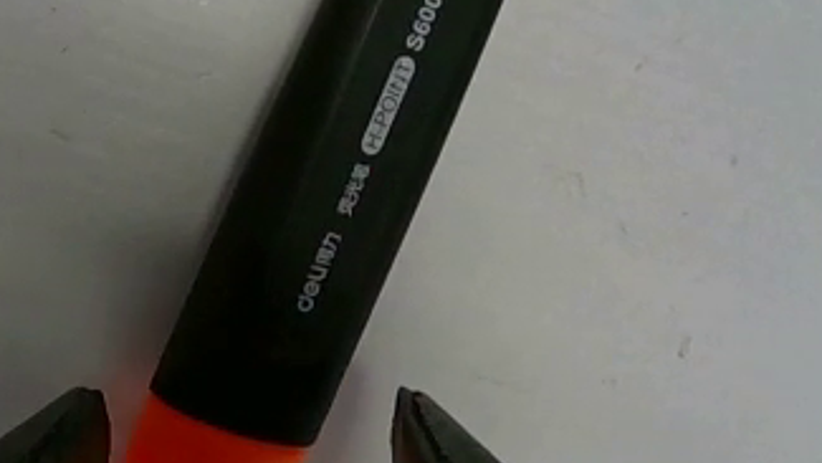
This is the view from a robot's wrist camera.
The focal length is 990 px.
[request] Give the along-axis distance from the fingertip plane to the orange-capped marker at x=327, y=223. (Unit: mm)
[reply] 15 mm.
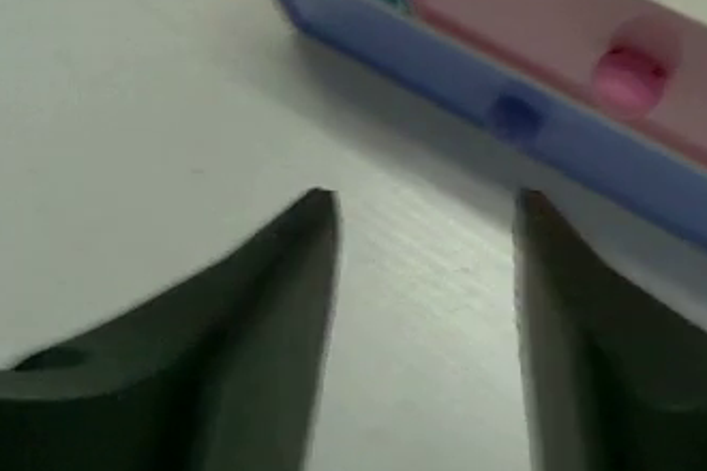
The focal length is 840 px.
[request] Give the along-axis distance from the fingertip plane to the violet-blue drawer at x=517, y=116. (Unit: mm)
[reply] 111 mm.
